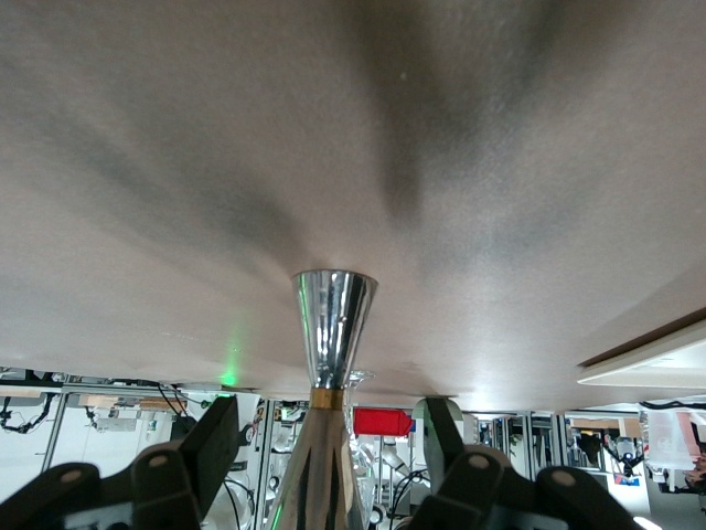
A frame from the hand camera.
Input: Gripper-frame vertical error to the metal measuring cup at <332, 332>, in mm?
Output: 33 up
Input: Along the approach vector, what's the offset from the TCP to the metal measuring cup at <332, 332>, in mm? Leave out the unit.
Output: 22
